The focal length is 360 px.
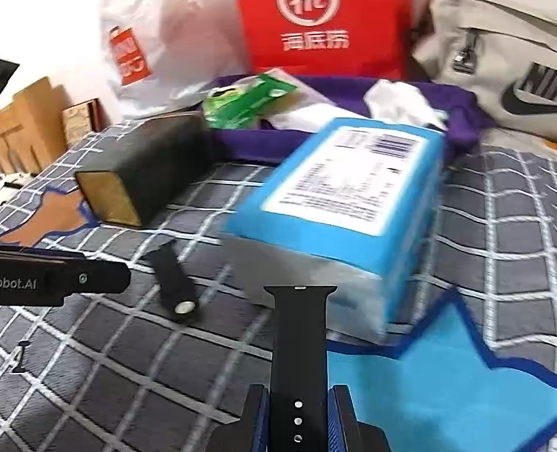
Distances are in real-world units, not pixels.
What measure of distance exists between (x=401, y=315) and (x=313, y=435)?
0.342 ft

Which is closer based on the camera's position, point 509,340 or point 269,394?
point 269,394

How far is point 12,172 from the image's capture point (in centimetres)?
120.0

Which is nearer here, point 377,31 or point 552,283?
point 552,283

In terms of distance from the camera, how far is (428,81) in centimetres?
46.7

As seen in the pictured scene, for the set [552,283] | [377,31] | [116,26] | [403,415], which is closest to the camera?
[403,415]

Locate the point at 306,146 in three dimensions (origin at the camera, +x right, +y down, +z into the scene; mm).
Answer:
(18, -54, 239)

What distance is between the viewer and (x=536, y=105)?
33.7 centimetres

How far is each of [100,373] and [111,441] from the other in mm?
48

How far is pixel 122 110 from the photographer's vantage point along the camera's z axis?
627 mm

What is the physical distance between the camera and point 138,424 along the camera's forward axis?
0.517ft

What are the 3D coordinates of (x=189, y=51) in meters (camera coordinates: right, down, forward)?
(-0.135, -0.272, 0.495)

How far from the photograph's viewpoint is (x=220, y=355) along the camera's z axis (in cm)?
18.4

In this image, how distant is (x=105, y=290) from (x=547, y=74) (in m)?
0.483

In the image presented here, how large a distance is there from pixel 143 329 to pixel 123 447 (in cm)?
7.8

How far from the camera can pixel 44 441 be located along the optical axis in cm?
15.2

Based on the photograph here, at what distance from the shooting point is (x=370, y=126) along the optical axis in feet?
0.826

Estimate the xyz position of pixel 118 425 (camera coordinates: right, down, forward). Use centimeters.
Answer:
(-8.9, 10.2, 15.9)

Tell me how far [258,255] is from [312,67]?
40.0 centimetres

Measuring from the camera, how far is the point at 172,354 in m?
0.190

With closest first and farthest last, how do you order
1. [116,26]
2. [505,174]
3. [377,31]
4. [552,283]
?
[552,283] < [505,174] < [377,31] < [116,26]

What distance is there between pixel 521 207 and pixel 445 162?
0.231ft
